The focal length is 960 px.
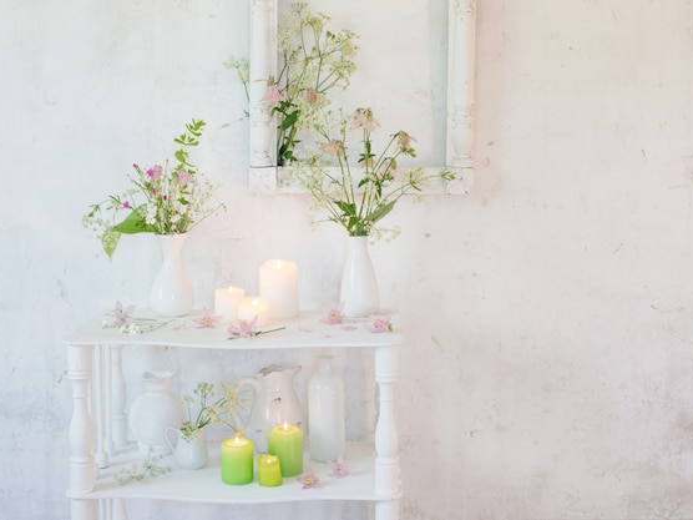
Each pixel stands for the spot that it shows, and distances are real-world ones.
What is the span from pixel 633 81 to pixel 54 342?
1.54 m

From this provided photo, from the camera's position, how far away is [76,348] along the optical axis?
200cm

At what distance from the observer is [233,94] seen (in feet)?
7.50

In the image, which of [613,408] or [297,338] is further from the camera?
[613,408]

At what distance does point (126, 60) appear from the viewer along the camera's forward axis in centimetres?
228

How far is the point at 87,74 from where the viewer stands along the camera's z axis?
2283 millimetres

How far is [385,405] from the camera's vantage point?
203cm

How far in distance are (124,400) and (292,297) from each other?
485 mm

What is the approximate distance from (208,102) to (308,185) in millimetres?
329

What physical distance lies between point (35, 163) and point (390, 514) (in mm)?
1171

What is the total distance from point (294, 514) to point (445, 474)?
388 mm

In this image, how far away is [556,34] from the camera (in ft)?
7.50

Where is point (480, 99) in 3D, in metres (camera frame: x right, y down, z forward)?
(0.32, -0.38, 2.29)

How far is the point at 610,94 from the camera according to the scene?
2305 mm

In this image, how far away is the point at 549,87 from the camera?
230 centimetres

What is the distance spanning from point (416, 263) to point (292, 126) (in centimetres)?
45

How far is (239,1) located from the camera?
2.27m

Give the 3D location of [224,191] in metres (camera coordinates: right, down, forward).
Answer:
(-0.29, -0.17, 2.32)

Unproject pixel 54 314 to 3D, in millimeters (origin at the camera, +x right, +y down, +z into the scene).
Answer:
(-714, 134, 2341)
